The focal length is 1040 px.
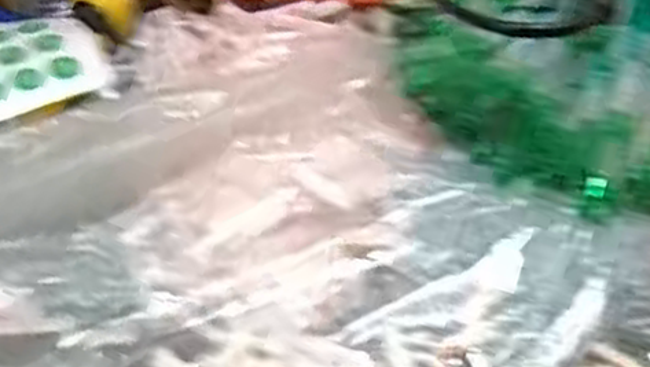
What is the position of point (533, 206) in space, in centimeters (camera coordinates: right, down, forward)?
(7.1, 0.8, 35.8)

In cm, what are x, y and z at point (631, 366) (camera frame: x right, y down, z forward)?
(9.6, 5.7, 33.6)

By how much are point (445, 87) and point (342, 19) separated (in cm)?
4.9

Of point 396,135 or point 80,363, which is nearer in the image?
point 80,363

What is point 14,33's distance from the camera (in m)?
0.35

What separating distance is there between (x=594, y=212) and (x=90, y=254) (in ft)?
0.56

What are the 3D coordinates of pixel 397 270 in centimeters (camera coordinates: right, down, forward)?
(2.4, 2.8, 34.5)

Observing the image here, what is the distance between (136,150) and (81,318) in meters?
0.06

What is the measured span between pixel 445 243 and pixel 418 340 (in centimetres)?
3.4

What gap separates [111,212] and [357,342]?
0.307ft

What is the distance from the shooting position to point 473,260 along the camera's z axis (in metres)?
0.35

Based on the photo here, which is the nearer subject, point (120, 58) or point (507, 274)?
point (507, 274)

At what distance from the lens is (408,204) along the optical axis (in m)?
0.36

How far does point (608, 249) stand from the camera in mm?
354

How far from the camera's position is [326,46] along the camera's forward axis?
0.37m

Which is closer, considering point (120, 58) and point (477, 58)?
point (477, 58)

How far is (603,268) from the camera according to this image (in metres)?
0.35

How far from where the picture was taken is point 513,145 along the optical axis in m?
0.36

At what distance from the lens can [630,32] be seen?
35.1 centimetres

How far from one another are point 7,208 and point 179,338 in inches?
2.69

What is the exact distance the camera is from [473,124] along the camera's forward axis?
0.36 metres
